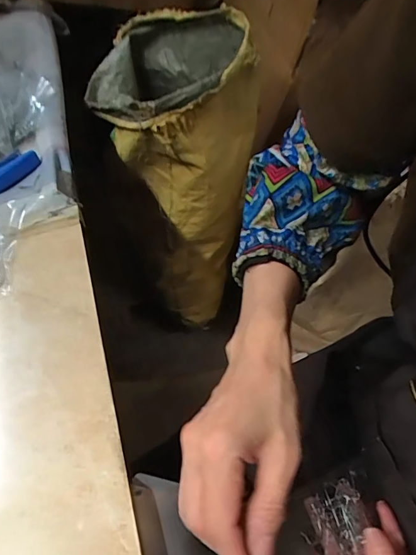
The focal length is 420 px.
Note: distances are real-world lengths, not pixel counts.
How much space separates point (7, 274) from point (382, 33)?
361mm

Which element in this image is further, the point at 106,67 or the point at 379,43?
the point at 106,67

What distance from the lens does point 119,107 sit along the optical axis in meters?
0.738

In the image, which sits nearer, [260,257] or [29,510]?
[29,510]

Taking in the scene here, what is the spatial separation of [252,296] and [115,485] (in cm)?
16.3

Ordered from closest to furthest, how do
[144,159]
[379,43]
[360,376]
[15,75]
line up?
[379,43]
[360,376]
[15,75]
[144,159]

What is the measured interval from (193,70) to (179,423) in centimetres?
80.8

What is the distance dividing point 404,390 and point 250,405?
0.186 meters

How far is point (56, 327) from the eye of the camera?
36.0 centimetres

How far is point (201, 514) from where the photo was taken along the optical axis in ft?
0.788

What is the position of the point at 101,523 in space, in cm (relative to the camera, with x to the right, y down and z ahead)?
(-6.5, 14.9, 25.1)

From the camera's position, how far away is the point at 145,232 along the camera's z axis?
0.999 meters

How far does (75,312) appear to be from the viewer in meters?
0.372

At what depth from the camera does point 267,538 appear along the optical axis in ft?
0.776

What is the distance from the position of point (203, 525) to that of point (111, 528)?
58mm

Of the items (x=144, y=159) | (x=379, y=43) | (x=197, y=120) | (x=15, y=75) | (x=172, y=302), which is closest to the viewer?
(x=379, y=43)

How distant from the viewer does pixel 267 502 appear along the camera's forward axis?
240 millimetres

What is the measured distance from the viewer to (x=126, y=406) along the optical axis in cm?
105.6

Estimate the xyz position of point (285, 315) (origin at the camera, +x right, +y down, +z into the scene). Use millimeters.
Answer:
(56, 28, 307)

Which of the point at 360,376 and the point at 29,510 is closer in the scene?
the point at 29,510

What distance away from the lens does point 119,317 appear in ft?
3.716

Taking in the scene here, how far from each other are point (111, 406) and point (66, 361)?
0.058 m

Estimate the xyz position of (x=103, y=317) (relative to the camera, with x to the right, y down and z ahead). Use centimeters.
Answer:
(-27.7, 10.5, 111.0)
